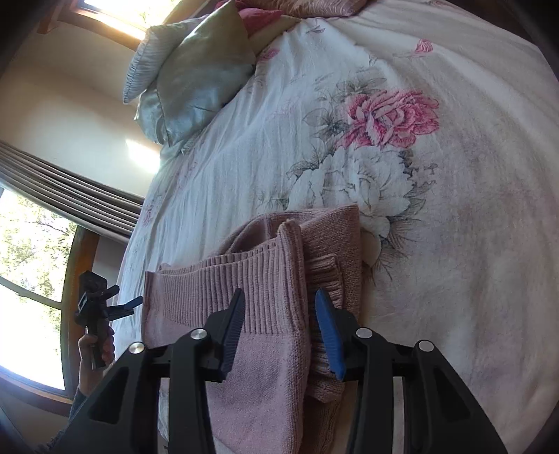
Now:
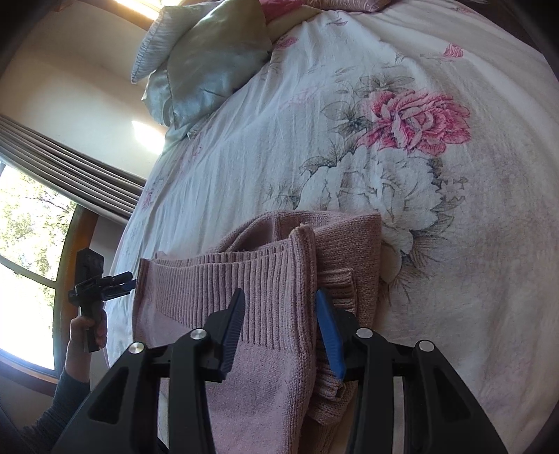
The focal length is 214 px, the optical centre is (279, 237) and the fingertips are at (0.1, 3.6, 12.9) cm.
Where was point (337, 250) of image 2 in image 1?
[321, 239]
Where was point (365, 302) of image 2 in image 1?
[350, 283]
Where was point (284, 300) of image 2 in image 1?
[278, 287]
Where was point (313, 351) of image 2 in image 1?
[306, 330]
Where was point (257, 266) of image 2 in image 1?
[254, 263]
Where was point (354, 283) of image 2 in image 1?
[338, 267]
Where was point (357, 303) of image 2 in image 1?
[343, 284]
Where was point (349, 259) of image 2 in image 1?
[332, 246]
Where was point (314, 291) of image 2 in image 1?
[303, 276]
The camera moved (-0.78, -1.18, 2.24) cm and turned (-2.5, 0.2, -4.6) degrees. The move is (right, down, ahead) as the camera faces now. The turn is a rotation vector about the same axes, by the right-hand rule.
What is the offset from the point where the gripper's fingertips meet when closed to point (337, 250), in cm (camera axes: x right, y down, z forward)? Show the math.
Match in image 1: (321, 239)
Lens distortion: small
With the camera's turn undone = (321, 239) rotated by (2.5, -0.2, 4.6) degrees = (320, 233)
Disparity in x = 320 - 337 = -17 px
Pixels from centre = 320 - 279 = 41 px
Depth = (focal length * move right - pixels from centre * move ahead) / disparity = (214 * (-0.78) - 41 * 2.24) / (-17) = (-166.92 - 91.84) / (-17) = -258.76 / (-17) = 15.2 cm
Right of the camera = (x - centre x) * depth / focal length = (337 - 279) * 15.2 / 214 = 4.1 cm
Down from the camera = (y - centre y) * depth / focal length = (250 - 237) * 15.2 / 214 = 0.9 cm
From the fingertips = (right, down, depth) - fingertips = (4.1, 0.9, 15.2) - (0.1, 3.6, 12.9) = (4.0, -2.7, 2.3) cm
Is that point where the fingertips would close? no
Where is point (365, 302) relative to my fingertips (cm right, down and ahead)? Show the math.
Match in image 1: (350, 283)
Lens distortion: too large to triangulate
Depth by eye ~ 12.9 cm
Right of the camera ~ 5.7 cm
Down from the camera ~ 4.3 cm
From the fingertips = (right, down, depth) - fingertips = (5.7, 4.3, 12.9) - (0.1, 3.6, 12.9) = (5.6, 0.7, 0.0) cm
Is that point where the fingertips would close? no
